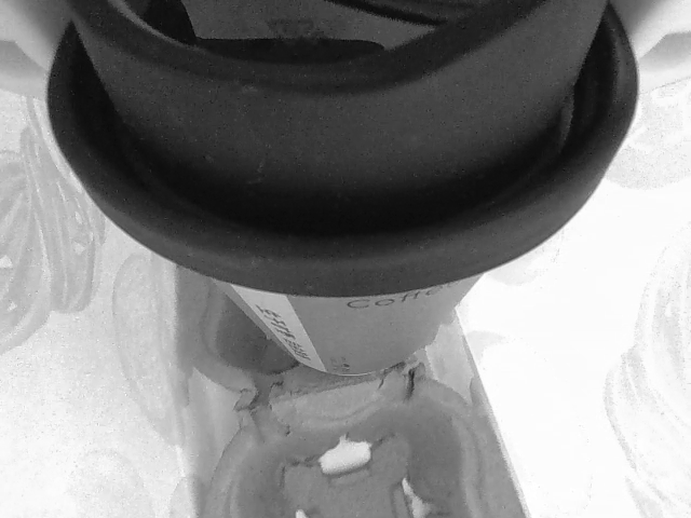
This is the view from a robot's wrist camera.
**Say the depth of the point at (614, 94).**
6.9 cm, roughly.

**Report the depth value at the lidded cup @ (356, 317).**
I'd estimate 8.9 cm.

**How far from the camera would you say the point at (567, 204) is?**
6.3 cm.

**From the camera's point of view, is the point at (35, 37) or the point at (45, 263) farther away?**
It would be the point at (45, 263).

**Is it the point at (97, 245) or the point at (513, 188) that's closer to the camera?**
The point at (513, 188) is closer to the camera.

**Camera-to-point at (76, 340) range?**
Roughly 21.4 cm.

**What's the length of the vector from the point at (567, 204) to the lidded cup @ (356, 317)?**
I'd say 4.6 cm.

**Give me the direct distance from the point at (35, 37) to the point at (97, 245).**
19.0 cm or so.

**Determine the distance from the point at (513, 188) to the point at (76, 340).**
The distance is about 22.7 cm.

